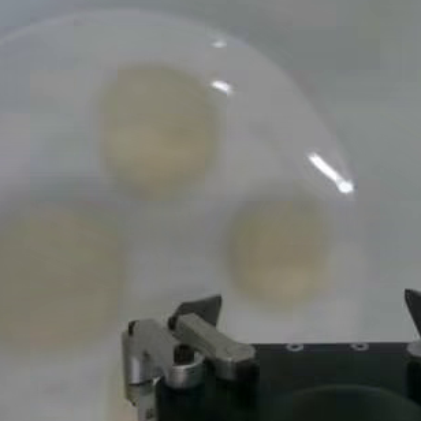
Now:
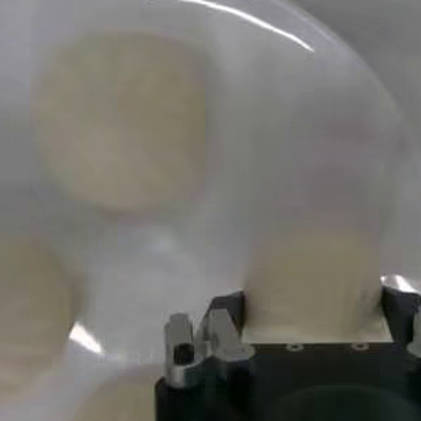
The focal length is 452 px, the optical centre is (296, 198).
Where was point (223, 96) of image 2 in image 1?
[220, 116]
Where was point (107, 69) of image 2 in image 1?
[143, 93]
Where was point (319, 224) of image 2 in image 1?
[284, 206]
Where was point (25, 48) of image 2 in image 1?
[88, 74]
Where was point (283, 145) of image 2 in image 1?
[259, 151]
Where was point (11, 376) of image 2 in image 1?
[67, 337]
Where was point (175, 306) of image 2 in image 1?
[192, 270]
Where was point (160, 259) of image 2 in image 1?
[180, 233]
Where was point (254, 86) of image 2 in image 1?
[240, 111]
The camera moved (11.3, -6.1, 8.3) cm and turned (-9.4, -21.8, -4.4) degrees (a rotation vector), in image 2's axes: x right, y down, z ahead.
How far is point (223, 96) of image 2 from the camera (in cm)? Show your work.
In image 1: (220, 116)
Lens distortion: small
Without the rotation = (220, 116) rotated by (9.4, 21.8, 4.4) degrees = (405, 35)
Parallax in x = 405 - 223 = 182 px
Pixels from centre = 405 - 296 = 109 px
Depth = (focal length × move right - pixels from centre × move ahead) / parallax = (452 × 11.3 - 109 × 8.3) / 182 = (5107.6 - 904.7) / 182 = 4202.9 / 182 = 23.1 cm
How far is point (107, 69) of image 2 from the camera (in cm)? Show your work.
In image 1: (143, 93)
Lens distortion: small
Without the rotation = (143, 93) rotated by (9.4, 21.8, 4.4) degrees = (329, 13)
Parallax in x = 329 - 107 = 222 px
Pixels from centre = 329 - 296 = 33 px
Depth = (focal length × move right - pixels from centre × move ahead) / parallax = (452 × 11.3 - 33 × 8.3) / 222 = (5107.6 - 273.9) / 222 = 4833.7 / 222 = 21.8 cm
